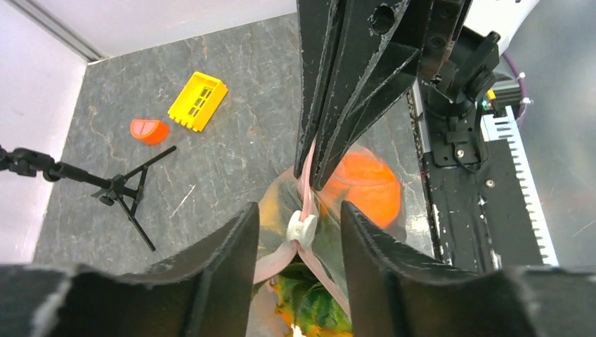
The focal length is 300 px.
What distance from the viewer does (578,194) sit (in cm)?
37.6

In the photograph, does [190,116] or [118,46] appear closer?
[190,116]

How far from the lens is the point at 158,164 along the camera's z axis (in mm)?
562

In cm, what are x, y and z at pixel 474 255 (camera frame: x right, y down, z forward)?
(21.8, 10.9, 38.2)

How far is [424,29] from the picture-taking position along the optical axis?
12.6 cm

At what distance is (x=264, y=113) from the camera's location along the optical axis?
0.540 m

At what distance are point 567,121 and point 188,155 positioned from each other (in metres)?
0.586

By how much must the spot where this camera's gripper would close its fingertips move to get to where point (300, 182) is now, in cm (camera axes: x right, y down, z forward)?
(0.1, -1.2, -0.4)

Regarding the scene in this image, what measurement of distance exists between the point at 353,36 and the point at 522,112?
0.434m

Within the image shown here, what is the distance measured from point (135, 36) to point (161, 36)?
0.064 metres

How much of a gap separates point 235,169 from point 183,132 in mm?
144

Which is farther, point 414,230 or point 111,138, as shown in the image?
point 111,138

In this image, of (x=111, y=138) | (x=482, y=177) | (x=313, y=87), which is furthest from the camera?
(x=111, y=138)

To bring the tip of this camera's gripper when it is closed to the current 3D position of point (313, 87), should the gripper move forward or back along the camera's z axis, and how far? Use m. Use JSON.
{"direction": "back", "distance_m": 0.025}

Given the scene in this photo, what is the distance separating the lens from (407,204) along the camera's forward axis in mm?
425

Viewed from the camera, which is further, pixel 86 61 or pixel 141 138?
pixel 86 61

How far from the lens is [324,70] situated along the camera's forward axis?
119 mm

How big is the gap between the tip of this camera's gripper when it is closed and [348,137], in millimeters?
43

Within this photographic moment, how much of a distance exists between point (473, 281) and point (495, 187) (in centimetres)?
43.7

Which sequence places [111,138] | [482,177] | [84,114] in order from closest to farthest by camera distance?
[482,177]
[111,138]
[84,114]

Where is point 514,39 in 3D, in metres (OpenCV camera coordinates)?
(0.329, -0.202, 0.468)

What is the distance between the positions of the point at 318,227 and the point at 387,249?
6.3 centimetres

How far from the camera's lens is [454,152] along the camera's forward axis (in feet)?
1.390

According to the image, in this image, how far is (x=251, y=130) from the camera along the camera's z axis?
21.03 inches

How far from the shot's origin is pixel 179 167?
0.547m

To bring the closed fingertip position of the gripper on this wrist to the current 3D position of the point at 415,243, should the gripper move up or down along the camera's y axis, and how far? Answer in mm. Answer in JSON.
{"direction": "down", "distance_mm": 81}

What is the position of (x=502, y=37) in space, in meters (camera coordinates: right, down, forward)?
(0.210, -0.139, 0.316)
